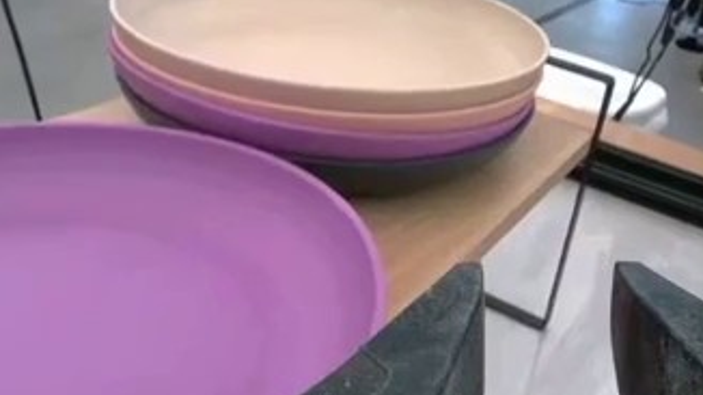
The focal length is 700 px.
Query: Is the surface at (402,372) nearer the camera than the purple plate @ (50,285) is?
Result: yes
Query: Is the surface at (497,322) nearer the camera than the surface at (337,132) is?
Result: no
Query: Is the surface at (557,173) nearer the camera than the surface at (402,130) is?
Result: no
